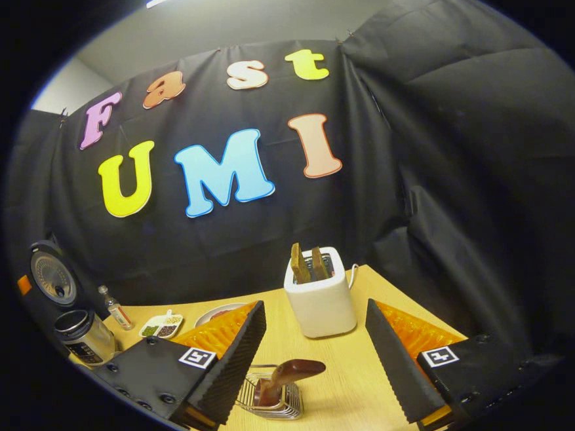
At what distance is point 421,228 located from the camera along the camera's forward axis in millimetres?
680

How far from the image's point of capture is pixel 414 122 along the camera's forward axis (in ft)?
2.067

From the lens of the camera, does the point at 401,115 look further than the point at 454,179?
Yes

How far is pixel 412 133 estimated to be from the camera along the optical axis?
65.6 cm

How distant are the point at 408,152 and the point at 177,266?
1.064 m

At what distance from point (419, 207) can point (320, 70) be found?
918 mm

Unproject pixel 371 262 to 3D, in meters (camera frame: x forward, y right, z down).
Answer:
(0.849, 0.365, 0.240)

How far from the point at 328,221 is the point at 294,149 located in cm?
35.5

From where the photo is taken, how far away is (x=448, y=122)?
472 mm

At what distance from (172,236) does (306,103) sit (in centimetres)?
84.3

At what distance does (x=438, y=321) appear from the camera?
11.69 inches

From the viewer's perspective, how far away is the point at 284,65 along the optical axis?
81.6cm

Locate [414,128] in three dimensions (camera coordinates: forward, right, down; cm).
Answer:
(64.2, 47.7, -39.0)

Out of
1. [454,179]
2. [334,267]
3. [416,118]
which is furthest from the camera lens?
[416,118]

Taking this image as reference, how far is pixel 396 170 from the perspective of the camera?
0.781 meters

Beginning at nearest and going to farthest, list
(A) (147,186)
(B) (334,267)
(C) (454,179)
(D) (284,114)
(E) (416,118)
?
(B) (334,267)
(C) (454,179)
(E) (416,118)
(A) (147,186)
(D) (284,114)

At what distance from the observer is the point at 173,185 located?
0.732 meters

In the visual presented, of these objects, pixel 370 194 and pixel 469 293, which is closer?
pixel 469 293

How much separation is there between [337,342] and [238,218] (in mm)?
576

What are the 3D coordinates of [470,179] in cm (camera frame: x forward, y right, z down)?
(46.6, 56.7, -13.2)

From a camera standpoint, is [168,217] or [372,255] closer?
[168,217]

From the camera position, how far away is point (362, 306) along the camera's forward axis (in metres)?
0.468

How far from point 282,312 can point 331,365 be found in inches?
10.64
